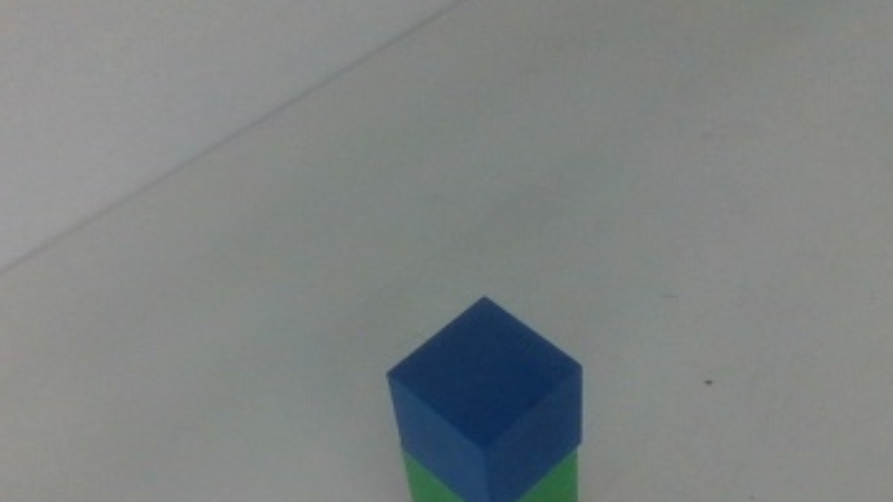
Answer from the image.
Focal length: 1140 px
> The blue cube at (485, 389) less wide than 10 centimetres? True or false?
true
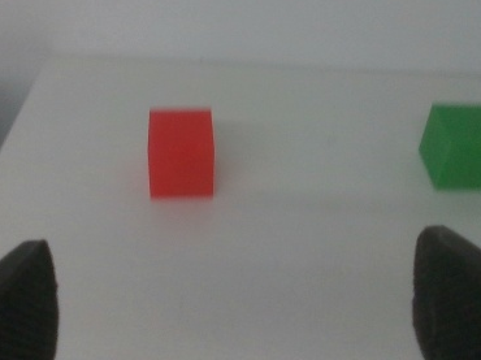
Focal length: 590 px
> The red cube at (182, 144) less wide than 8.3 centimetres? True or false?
true
